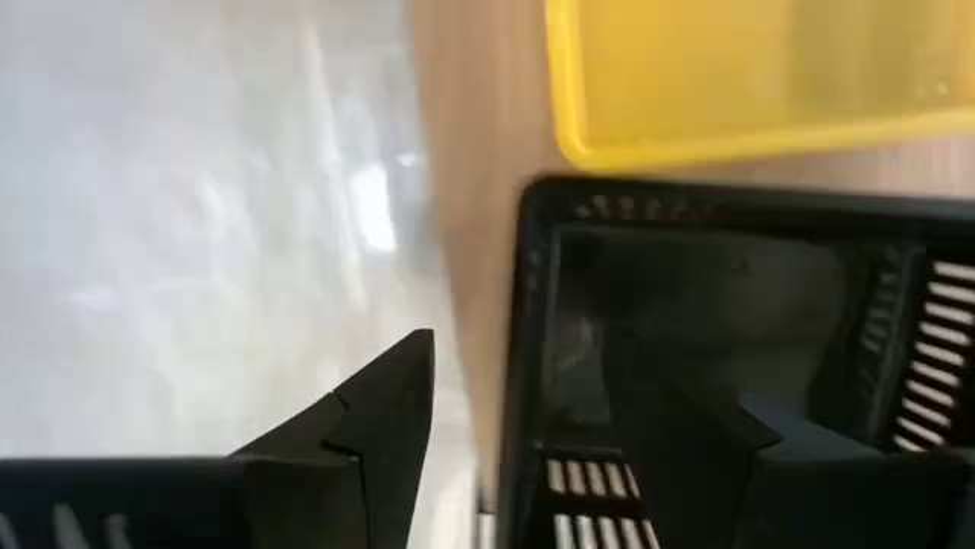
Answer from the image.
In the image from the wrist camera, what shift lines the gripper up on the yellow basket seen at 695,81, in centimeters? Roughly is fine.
right: 8 and up: 6
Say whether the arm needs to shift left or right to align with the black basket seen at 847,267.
right
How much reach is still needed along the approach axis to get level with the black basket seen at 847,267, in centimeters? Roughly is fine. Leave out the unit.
10
